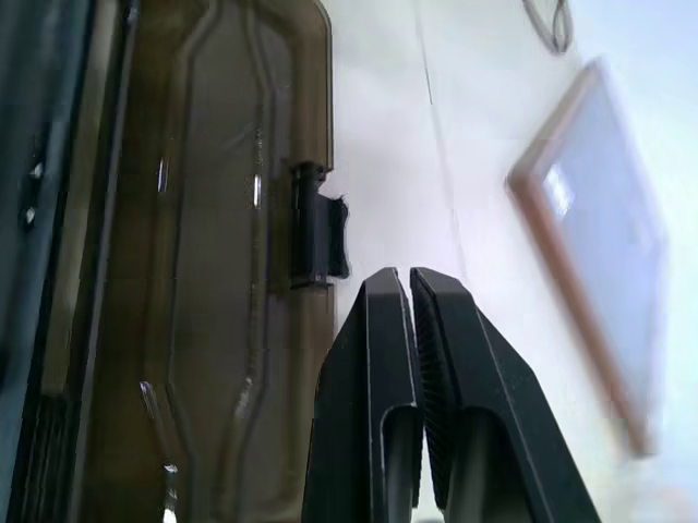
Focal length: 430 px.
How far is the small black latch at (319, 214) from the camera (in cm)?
18.8
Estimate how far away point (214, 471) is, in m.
0.13
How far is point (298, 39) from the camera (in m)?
0.20
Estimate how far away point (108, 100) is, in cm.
12.1
